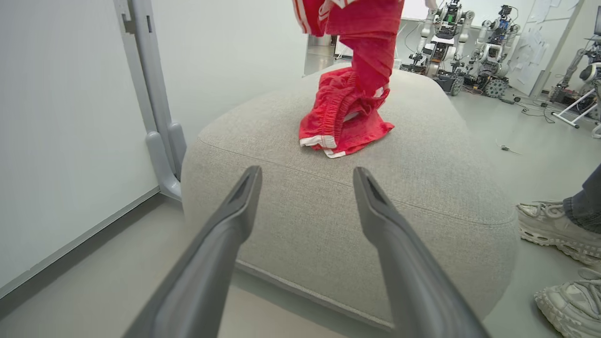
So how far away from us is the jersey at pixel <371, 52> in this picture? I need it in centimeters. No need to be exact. Maybe 31 centimeters.
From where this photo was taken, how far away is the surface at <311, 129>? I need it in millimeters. It's about 341 millimeters away.
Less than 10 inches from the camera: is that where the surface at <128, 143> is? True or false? false
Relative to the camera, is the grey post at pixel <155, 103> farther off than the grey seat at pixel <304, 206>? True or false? true
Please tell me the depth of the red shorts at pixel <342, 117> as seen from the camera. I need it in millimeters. Looks like 341 millimeters.
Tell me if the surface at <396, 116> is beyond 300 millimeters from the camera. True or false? true
